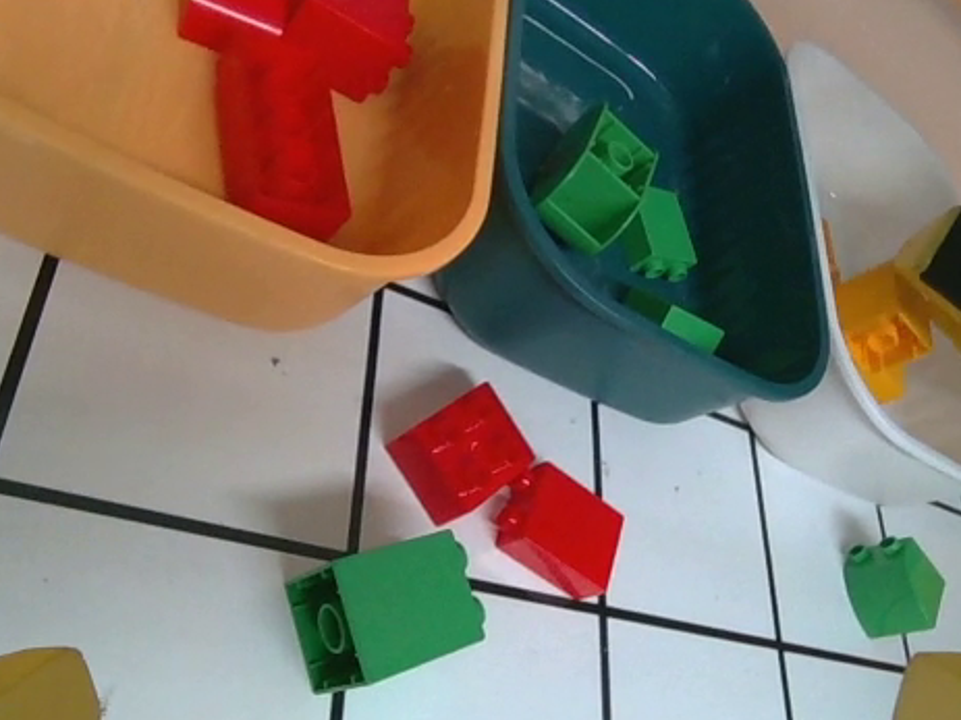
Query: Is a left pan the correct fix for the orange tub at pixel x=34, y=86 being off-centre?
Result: yes
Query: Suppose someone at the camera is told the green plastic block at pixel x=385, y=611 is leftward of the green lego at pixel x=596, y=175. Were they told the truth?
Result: yes
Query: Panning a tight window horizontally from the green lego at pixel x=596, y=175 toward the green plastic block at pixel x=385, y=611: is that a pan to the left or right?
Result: left
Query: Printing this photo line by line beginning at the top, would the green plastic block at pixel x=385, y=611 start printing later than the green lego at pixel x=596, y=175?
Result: yes
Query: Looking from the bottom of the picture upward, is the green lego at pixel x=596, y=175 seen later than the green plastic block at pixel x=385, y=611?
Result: yes
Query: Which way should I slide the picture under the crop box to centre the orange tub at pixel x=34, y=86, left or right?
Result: right
